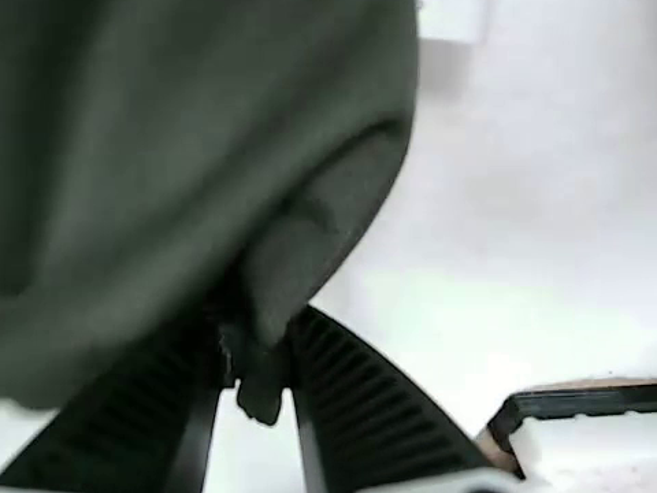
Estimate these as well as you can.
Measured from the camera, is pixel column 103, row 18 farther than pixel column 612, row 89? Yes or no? no
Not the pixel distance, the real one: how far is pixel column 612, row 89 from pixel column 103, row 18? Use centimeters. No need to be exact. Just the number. 11
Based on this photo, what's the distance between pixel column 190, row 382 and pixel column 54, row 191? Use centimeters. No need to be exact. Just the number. 6
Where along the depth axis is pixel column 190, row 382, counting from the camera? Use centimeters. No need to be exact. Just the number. 10
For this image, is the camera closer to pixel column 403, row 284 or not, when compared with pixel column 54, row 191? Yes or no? no
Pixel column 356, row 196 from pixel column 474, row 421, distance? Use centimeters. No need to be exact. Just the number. 9
